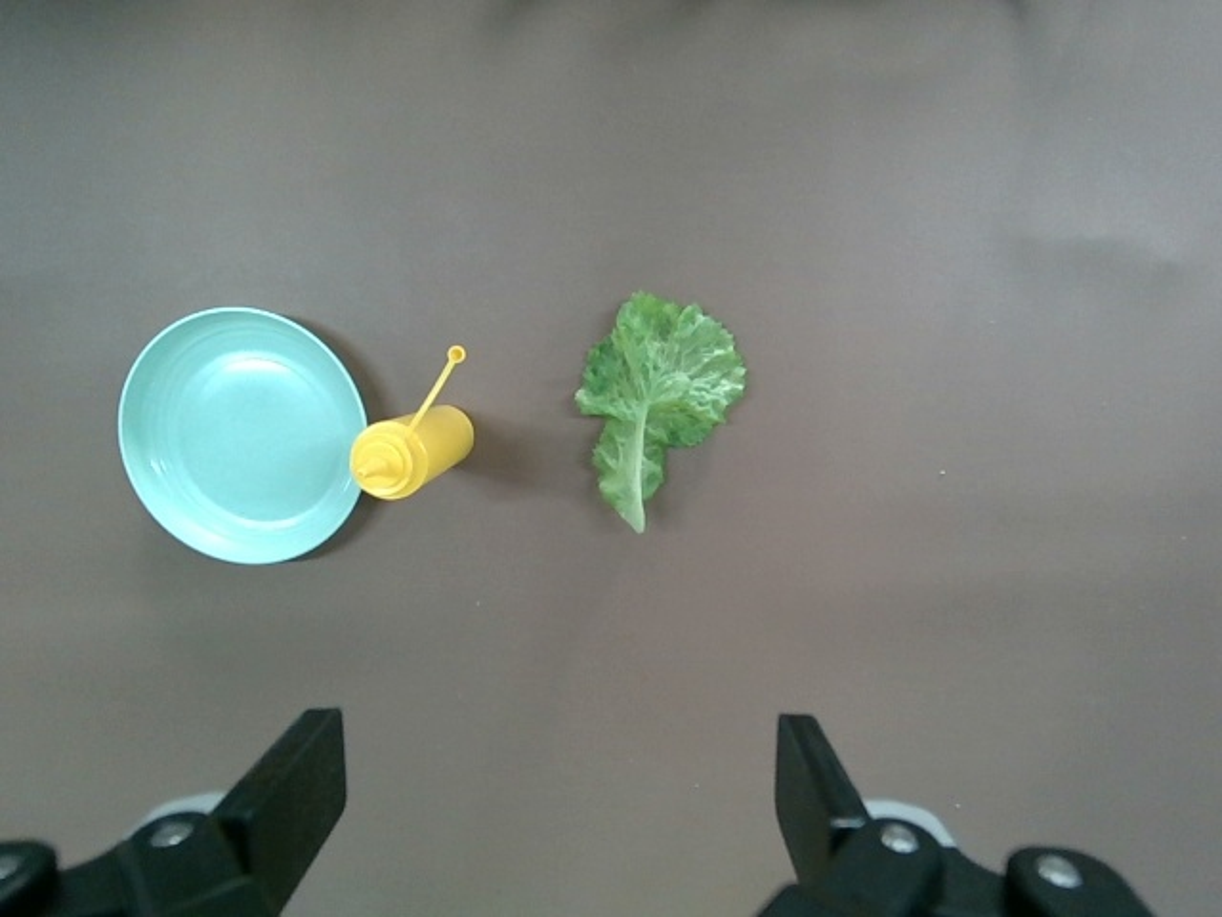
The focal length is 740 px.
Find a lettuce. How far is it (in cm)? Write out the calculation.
Pixel: (657, 392)
Endpoints: (596, 467), (707, 316)
Size in the image = sqrt((707 - 596)^2 + (467 - 316)^2) = 187 px
Actual size: about 14.0 cm
Distance = focal length * actual size / size in the image = 740 * 14.0 / 187 = 55.4 cm
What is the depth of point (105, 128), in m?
0.560
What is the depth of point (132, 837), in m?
0.105
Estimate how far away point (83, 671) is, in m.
0.629
